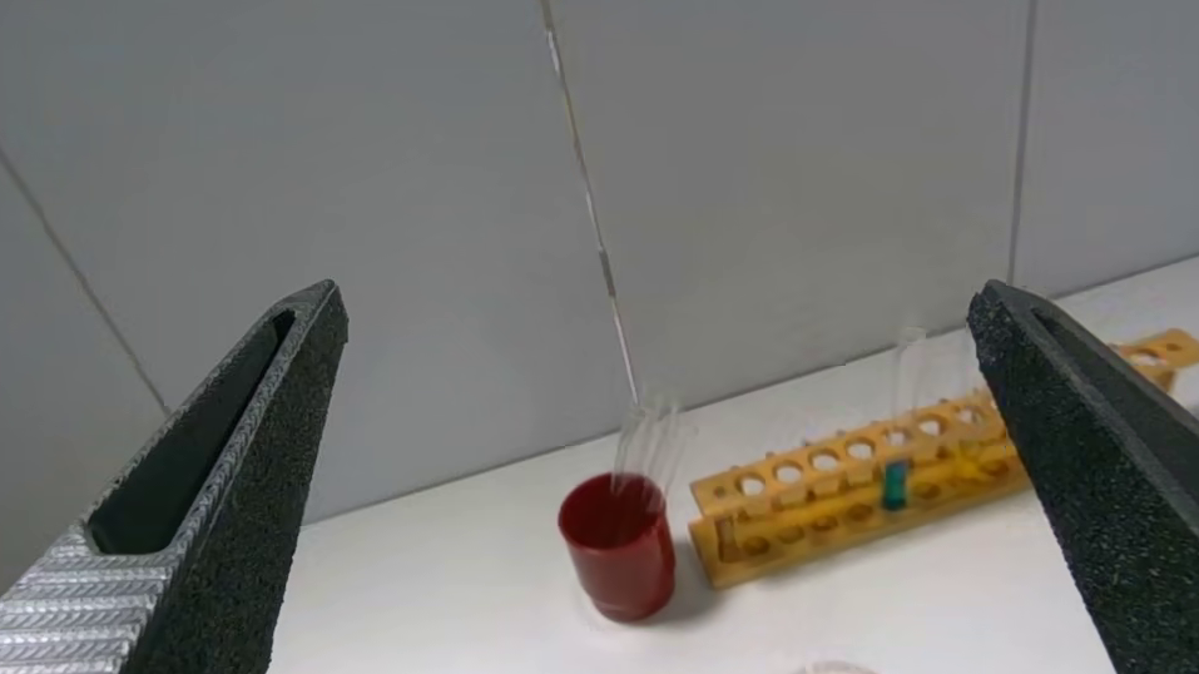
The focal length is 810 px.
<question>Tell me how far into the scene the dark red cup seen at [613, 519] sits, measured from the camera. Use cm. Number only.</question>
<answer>64.3</answer>
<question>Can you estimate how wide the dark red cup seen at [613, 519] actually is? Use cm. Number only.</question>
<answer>7.3</answer>
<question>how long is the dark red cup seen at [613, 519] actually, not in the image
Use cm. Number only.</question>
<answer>11.2</answer>
